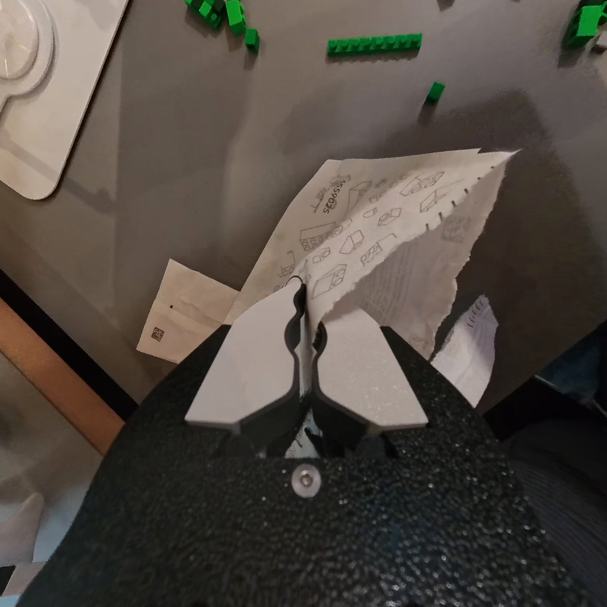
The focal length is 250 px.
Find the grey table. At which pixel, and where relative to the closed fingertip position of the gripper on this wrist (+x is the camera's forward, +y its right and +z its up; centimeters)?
(197, 147), offset (6.9, -8.9, 12.1)

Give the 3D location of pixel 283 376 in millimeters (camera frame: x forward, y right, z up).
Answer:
(76, -6, -22)

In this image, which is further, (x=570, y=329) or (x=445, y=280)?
(x=570, y=329)

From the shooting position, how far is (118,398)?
25.7 centimetres

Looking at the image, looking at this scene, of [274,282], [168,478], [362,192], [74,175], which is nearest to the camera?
[168,478]

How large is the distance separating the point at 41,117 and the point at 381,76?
0.964 ft

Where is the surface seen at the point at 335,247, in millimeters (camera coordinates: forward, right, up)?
(114, 14, 25)

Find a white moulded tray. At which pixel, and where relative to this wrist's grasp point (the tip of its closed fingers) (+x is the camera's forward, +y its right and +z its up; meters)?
(43, 98), offset (0.081, -0.231, 0.172)

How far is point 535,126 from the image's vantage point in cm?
17.2

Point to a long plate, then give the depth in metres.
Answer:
(374, 44), 0.178 metres

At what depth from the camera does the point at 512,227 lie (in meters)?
0.182

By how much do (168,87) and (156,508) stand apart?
284 mm

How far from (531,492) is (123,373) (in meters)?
0.363

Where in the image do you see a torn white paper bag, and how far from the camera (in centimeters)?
(377, 223), 10.5 centimeters

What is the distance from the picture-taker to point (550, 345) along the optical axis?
18.7cm

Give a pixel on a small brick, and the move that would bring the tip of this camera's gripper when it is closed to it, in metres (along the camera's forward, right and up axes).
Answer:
[434,92], offset (0.028, 0.088, 0.133)

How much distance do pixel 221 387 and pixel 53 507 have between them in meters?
0.290

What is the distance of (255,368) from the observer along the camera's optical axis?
0.258 ft

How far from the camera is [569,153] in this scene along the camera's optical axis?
0.560 ft

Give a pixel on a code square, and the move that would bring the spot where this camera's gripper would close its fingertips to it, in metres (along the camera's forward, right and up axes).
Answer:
(157, 334), offset (0.089, -0.134, -0.038)

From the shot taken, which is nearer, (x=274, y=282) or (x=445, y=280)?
(x=445, y=280)

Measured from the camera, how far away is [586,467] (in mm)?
193

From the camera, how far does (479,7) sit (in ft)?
0.554
